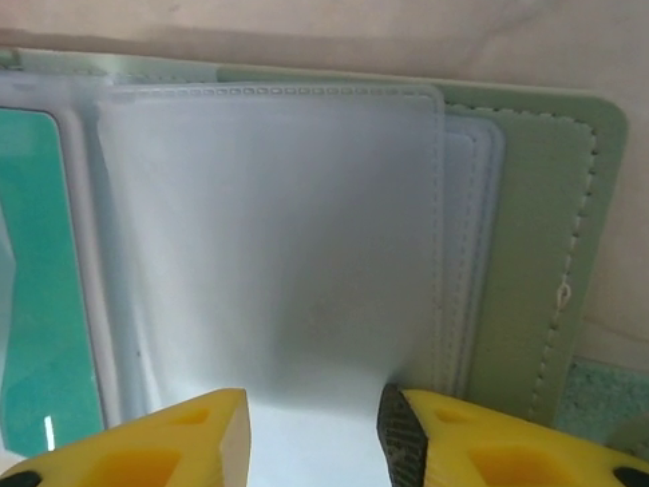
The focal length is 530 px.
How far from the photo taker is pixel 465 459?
0.068 metres

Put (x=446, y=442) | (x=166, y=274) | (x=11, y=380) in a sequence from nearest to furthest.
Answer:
1. (x=446, y=442)
2. (x=166, y=274)
3. (x=11, y=380)

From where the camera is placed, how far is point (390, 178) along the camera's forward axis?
3.24 inches

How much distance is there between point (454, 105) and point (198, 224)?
4.9cm

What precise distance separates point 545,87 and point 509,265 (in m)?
0.027

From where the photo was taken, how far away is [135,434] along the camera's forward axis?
0.241 feet

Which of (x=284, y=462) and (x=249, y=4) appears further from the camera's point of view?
(x=284, y=462)

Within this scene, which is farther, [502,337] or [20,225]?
[20,225]

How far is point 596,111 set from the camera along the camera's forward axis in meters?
0.071

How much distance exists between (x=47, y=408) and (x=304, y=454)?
0.067 metres

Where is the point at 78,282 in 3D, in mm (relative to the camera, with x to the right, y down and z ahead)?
(-52, 8, 110)

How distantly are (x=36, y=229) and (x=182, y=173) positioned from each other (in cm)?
4.0

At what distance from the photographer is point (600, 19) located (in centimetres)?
6.6

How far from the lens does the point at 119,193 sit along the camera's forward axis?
9.8 cm

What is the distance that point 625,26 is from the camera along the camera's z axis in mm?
66

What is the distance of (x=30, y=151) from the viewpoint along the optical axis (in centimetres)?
10.2

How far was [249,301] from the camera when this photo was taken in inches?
3.89

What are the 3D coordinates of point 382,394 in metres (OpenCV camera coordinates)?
(0.010, 0.027, 0.097)

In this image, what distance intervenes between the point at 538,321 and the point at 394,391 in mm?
26

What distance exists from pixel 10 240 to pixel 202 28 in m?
0.066

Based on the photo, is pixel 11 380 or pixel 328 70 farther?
pixel 11 380

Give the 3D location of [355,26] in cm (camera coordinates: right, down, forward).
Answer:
(0.5, -3.2, 7.6)

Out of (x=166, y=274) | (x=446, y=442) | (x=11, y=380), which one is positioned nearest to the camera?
(x=446, y=442)
